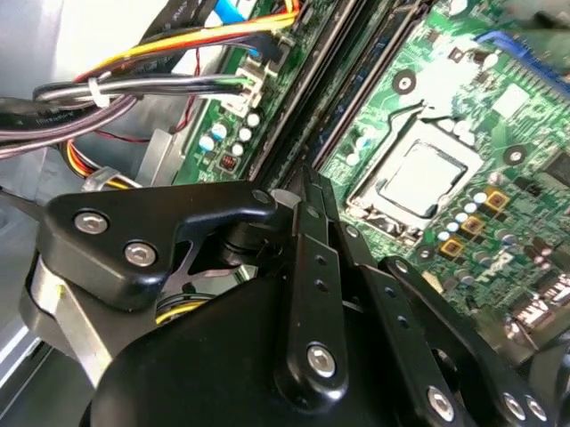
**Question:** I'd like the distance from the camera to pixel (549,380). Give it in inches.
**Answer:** 7.1 inches.

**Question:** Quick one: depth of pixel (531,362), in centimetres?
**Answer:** 18.9 centimetres.

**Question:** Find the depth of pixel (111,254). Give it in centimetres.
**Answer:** 7.0 centimetres.

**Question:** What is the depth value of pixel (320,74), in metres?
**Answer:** 0.166 metres.

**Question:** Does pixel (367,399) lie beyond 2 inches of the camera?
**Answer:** Yes.

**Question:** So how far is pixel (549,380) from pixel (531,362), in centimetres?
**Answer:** 1.1 centimetres.

